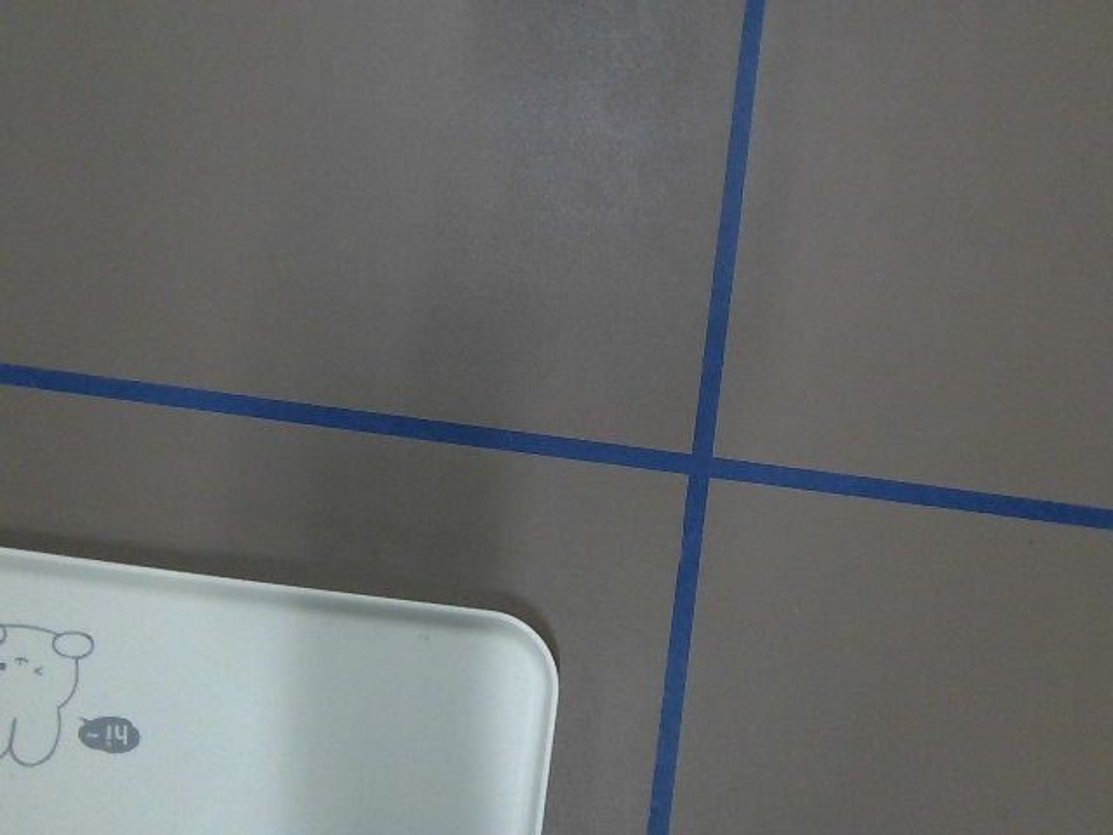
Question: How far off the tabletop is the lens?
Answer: about 15 inches

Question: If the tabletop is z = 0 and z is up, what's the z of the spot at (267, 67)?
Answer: about 0 inches

